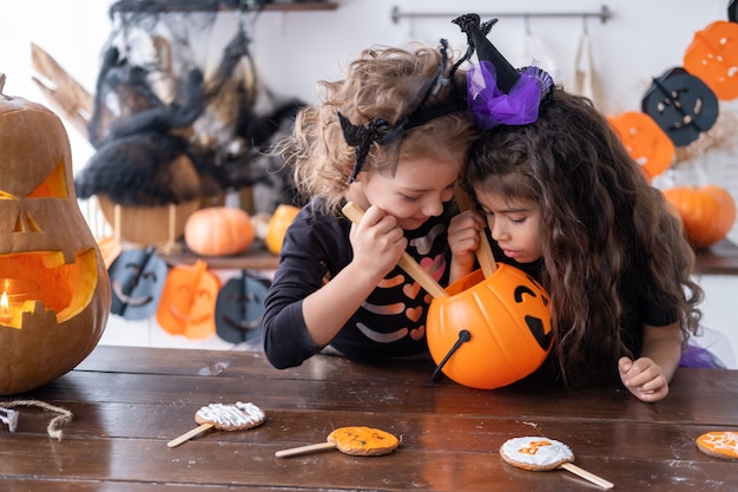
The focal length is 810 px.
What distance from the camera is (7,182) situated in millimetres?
1122

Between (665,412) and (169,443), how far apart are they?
663 mm

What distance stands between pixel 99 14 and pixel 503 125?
2.18 metres

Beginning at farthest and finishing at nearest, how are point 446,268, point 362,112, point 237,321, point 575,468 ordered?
point 237,321, point 446,268, point 362,112, point 575,468

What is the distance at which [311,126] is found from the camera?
134 cm

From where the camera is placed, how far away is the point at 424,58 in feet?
3.94

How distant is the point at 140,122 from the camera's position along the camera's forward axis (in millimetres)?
2693

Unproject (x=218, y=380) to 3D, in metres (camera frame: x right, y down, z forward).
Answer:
(-0.23, 0.21, 1.24)

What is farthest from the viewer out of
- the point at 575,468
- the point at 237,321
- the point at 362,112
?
the point at 237,321

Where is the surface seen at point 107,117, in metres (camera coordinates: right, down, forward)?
(-0.89, -0.44, 2.75)

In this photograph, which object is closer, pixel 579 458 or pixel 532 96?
pixel 579 458

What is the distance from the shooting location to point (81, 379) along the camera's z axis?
4.09 ft

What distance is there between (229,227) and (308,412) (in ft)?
5.37

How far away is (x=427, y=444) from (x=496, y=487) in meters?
0.14

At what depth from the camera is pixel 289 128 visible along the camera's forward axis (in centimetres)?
275

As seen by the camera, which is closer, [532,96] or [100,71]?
[532,96]

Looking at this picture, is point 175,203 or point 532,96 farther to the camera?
point 175,203

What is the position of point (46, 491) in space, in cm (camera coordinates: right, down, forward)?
(-34, 26, 85)

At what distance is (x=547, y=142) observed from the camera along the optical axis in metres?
1.17

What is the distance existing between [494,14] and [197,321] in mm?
1484

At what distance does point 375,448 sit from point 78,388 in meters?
0.51

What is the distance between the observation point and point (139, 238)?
280cm

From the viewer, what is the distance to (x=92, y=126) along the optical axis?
274 centimetres
